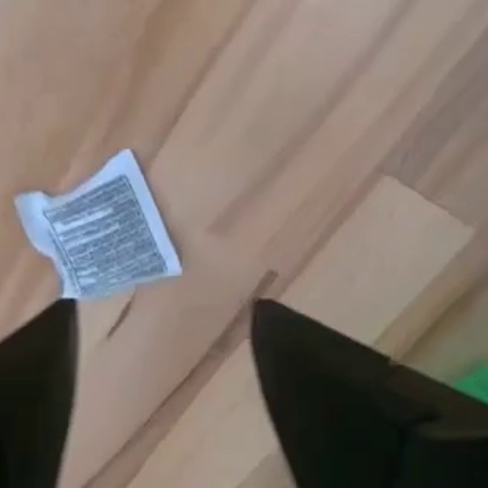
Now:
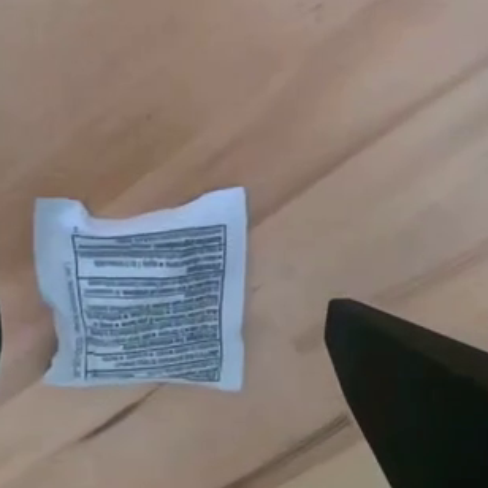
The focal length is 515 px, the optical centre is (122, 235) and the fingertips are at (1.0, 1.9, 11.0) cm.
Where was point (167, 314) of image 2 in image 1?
[114, 239]
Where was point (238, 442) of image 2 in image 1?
[205, 308]
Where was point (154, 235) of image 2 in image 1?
[86, 195]
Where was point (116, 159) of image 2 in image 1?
[49, 160]
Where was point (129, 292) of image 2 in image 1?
[86, 233]
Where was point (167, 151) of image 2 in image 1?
[76, 145]
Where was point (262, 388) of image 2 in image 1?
[199, 267]
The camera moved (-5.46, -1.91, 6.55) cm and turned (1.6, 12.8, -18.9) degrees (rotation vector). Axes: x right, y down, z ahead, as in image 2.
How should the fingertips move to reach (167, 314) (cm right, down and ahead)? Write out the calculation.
Match in image 1: (114, 239)
Lens distortion: small
Corrected for the turn = (114, 239) rotated by (-1.6, -12.8, 18.9) degrees = (-5, 231)
Parallax in x = -5 − 167 = -172 px
Pixels from centre = -5 − 122 = -127 px
Depth = (focal length × move right − pixels from centre × move ahead) / parallax = (515 × (-5.46) − (-127) × 6.55) / (-172) = (-2811.9 − (-831.85)) / (-172) = -1980.05 / (-172) = 11.5 cm
Right of the camera = (x − centre x) × depth / focal length = (167 − 122) × 11.5 / 515 = 1.0 cm
Down from the camera = (y − centre y) × depth / focal length = (314 − 235) × 11.5 / 515 = 1.8 cm
From the fingertips = (right, down, depth) − fingertips = (1.0, 1.8, 11.5) − (1.0, 1.9, 11.0) = (0.0, -0.1, 0.5) cm
Would the fingertips close on that exact spot? maybe
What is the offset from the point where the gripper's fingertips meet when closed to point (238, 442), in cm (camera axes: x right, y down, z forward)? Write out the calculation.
Match in image 1: (205, 308)
Lens distortion: small
Corrected for the turn = (205, 308) rotated by (-1.6, -12.8, 18.9) degrees = (61, 326)
Parallax in x = 61 − 238 = -177 px
Pixels from centre = 61 − 122 = -61 px
Depth = (focal length × move right − pixels from centre × move ahead) / parallax = (515 × (-5.46) − (-61) × 6.55) / (-177) = (-2811.9 − (-399.55)) / (-177) = -2412.35 / (-177) = 13.6 cm
Right of the camera = (x − centre x) × depth / focal length = (238 − 122) × 13.6 / 515 = 3.1 cm
Down from the camera = (y − centre y) × depth / focal length = (442 − 235) × 13.6 / 515 = 5.5 cm
From the fingertips = (right, down, depth) − fingertips = (3.1, 5.5, 13.6) − (1.0, 1.9, 11.0) = (2.1, 3.6, 2.6) cm
Would the fingertips close on that exact spot? no
